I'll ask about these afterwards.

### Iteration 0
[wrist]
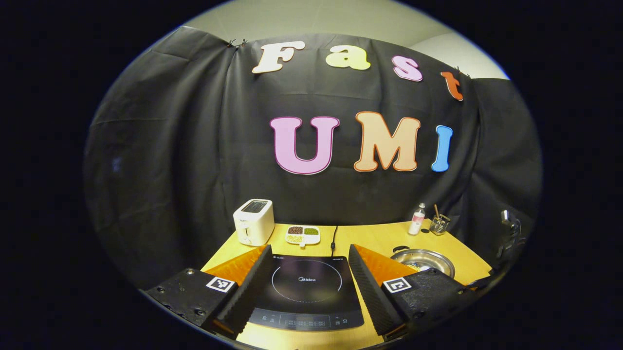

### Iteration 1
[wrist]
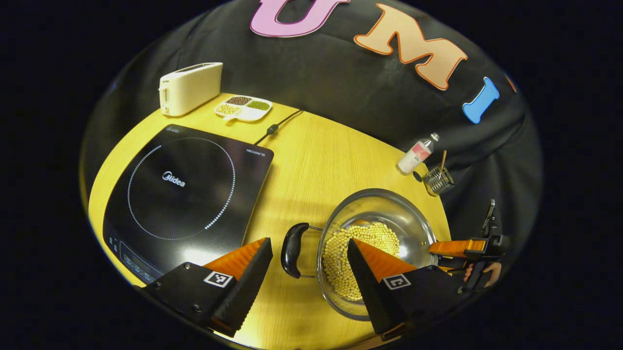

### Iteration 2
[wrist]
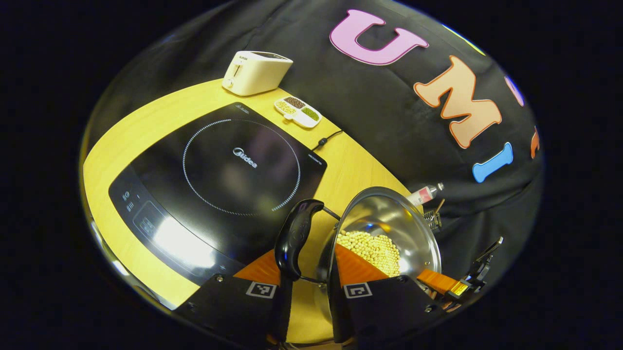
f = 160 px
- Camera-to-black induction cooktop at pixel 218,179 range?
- 0.18 metres
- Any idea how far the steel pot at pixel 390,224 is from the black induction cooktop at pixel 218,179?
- 0.28 metres
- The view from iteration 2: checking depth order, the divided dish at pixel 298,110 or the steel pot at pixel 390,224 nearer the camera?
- the steel pot
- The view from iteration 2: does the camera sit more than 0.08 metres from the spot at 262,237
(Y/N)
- Y
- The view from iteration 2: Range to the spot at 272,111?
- 0.41 metres
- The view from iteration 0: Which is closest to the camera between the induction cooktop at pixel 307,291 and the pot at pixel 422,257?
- the induction cooktop
